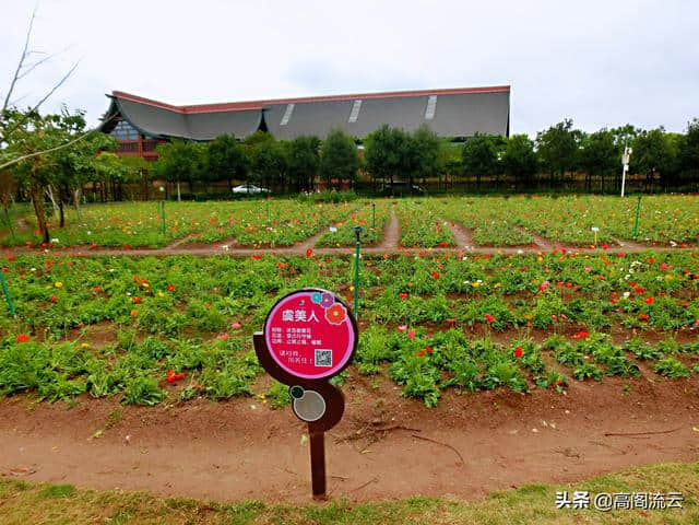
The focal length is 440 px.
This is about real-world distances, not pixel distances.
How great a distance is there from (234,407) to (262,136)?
3403cm

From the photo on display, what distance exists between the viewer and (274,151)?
101 ft

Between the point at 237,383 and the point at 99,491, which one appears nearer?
the point at 99,491

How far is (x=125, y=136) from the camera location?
40188 millimetres

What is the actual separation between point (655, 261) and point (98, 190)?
34.0 metres

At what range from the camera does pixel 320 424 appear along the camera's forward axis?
2.28m

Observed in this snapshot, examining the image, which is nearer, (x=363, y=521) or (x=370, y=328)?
(x=363, y=521)

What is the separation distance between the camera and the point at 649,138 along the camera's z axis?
85.6 feet

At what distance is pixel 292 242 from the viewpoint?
9.49 meters

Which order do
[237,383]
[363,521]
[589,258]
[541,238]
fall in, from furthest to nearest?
[541,238] > [589,258] > [237,383] > [363,521]

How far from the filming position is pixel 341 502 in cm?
236

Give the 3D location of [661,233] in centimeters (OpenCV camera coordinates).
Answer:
(642, -60, 914)

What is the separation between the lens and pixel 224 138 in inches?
1217

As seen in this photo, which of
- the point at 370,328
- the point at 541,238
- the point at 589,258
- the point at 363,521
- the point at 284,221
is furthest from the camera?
the point at 284,221

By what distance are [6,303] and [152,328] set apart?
7.34 feet

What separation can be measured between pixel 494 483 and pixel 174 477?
73.6 inches

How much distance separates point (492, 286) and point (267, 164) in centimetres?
2678

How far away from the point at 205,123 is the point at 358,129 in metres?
16.1

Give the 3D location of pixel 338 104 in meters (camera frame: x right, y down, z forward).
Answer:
(-1.15, -15.84, 44.56)

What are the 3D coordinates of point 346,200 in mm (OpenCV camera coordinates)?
(-142, -3204, 23047)

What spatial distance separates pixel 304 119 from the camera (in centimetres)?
4434

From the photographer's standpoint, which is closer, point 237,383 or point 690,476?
point 690,476

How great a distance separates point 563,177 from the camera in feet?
96.6
